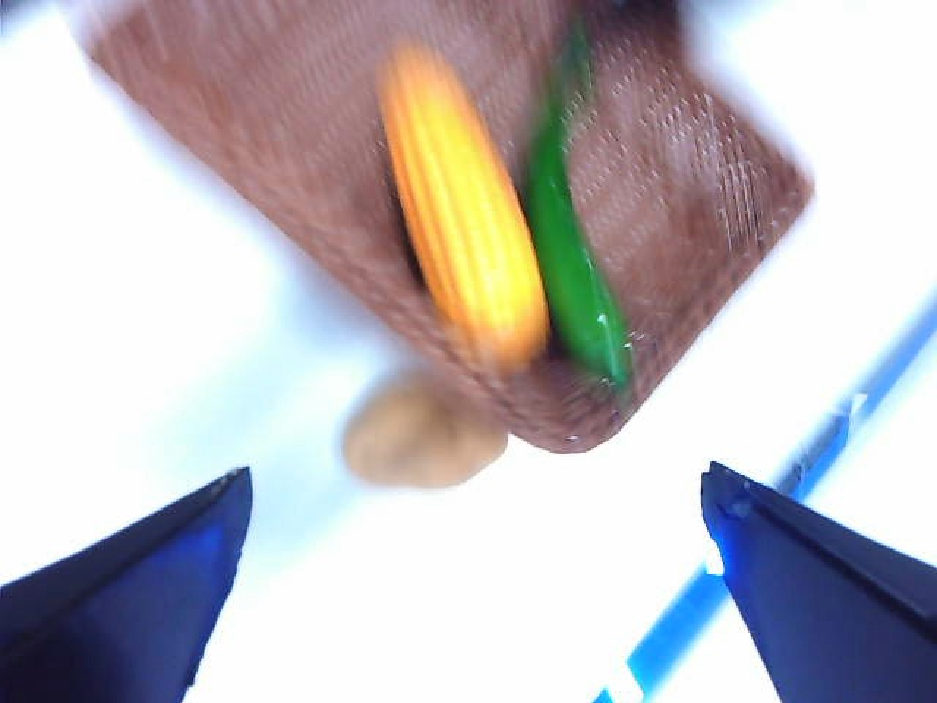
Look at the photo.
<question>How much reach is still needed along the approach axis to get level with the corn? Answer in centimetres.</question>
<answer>about 17.3 cm</answer>
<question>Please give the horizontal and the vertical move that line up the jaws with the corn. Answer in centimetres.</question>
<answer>left: 0.4 cm; up: 1.9 cm</answer>
